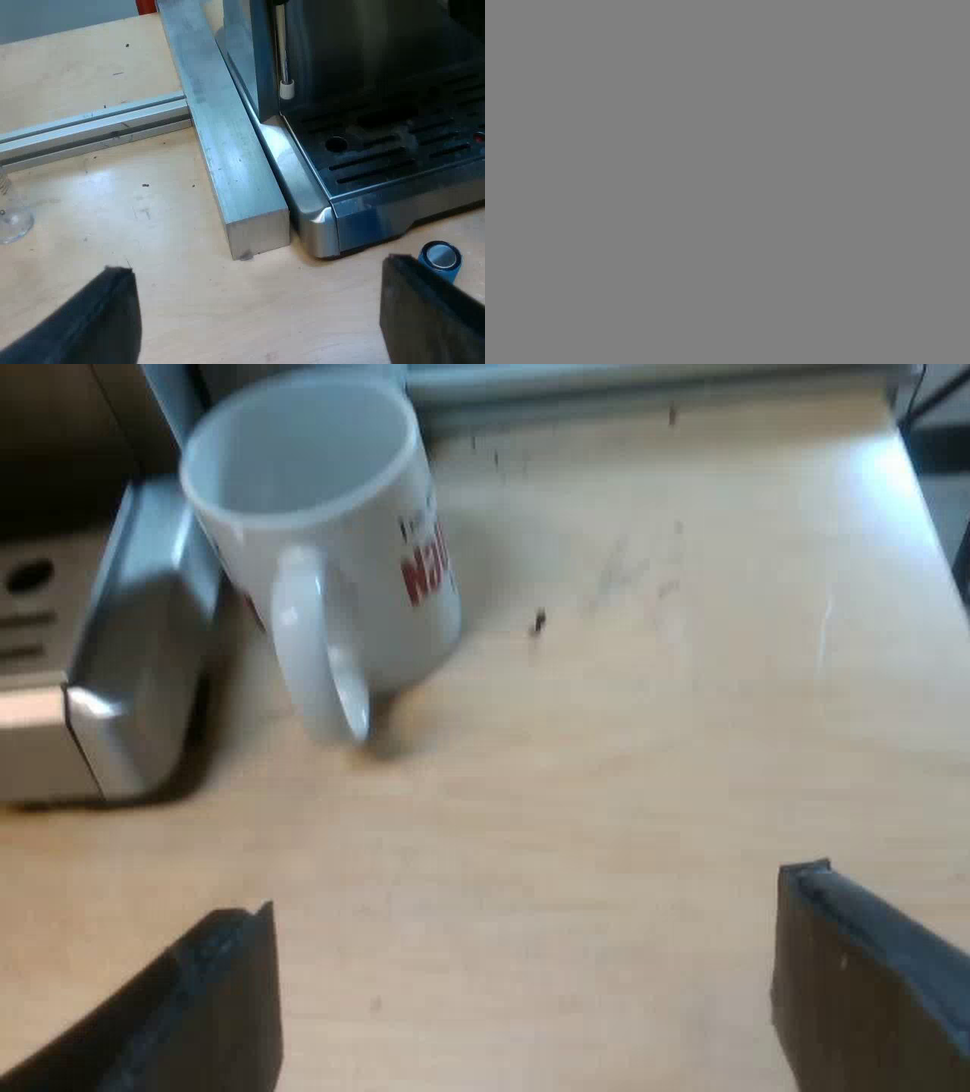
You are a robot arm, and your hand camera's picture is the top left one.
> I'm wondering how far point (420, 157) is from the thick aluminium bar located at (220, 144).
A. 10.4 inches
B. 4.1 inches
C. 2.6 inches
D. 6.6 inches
D.
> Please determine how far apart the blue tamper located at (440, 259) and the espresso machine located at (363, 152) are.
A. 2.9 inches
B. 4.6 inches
B.
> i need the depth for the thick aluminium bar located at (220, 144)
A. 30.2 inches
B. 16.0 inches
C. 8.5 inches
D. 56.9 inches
B.
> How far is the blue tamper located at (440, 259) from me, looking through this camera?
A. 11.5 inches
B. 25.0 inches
A.
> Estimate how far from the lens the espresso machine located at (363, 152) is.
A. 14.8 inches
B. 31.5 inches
A.
